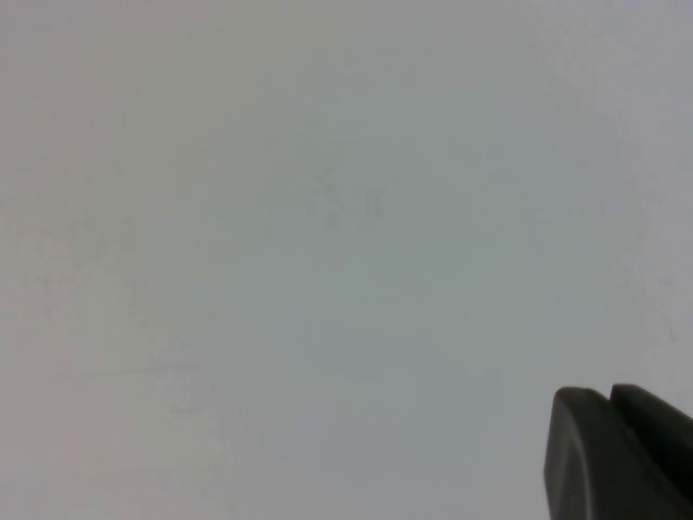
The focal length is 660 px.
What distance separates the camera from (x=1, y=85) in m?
0.56

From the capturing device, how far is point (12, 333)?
22.74 inches

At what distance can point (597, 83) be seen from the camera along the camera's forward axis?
1.846 ft

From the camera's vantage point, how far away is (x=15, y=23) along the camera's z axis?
22.09 inches

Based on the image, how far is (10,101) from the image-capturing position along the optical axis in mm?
566
